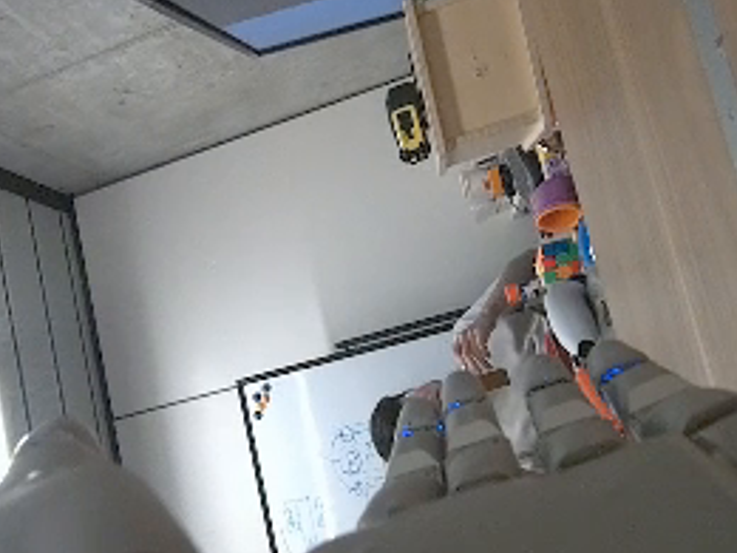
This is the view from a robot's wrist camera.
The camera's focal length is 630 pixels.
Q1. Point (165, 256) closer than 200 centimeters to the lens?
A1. Nope.

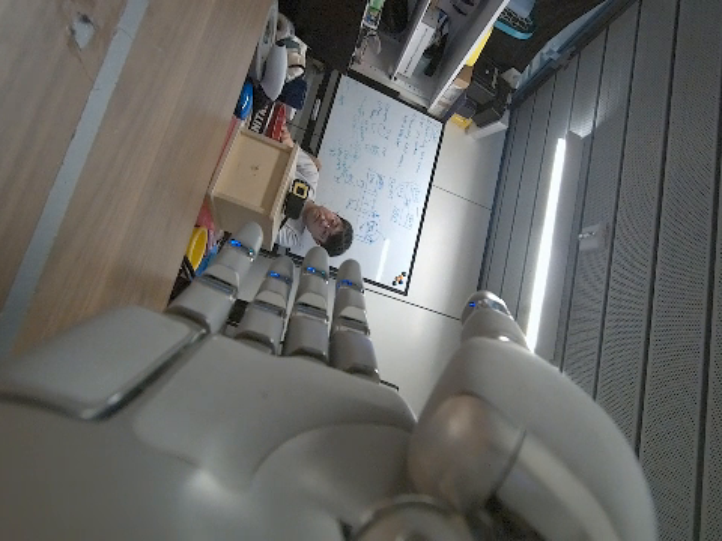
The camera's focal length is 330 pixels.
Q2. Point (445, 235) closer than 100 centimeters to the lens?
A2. Nope.

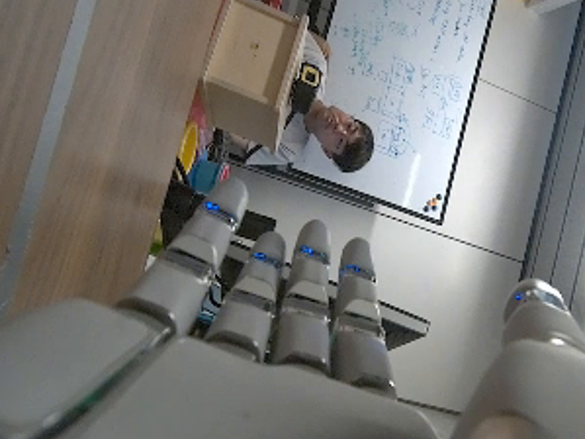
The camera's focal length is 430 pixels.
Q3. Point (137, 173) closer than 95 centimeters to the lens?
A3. Yep.

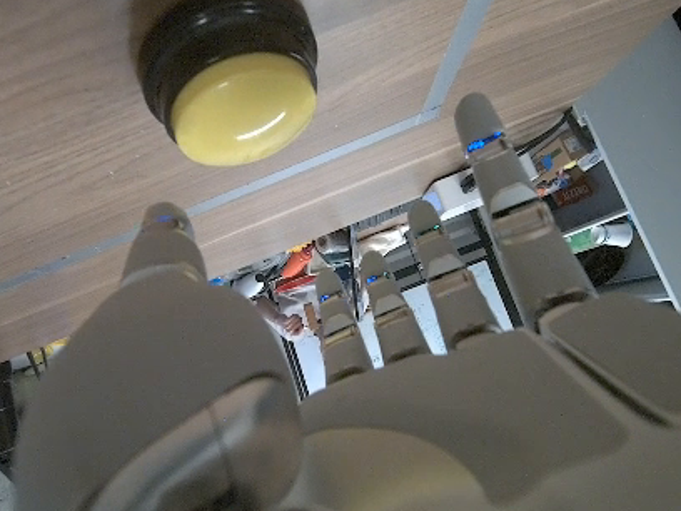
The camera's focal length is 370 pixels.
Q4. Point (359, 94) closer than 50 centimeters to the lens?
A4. Yep.

